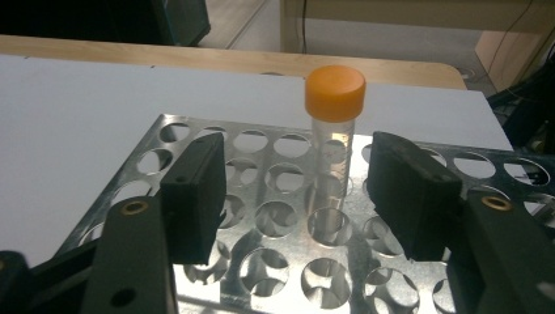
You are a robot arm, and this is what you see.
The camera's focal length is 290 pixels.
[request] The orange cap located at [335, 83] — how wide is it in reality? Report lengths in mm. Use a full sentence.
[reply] To fit around the orange cap located at [335, 83], the fingers should spread 19 mm.
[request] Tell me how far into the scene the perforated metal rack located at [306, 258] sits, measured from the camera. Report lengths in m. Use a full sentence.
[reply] From the viewpoint of this photo, the perforated metal rack located at [306, 258] is 0.111 m away.
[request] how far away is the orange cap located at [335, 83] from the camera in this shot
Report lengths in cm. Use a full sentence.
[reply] Relative to the camera, the orange cap located at [335, 83] sits at a depth of 9.5 cm.
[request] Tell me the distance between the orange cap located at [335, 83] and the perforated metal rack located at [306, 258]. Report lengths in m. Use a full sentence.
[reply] The distance of the orange cap located at [335, 83] from the perforated metal rack located at [306, 258] is about 0.067 m.
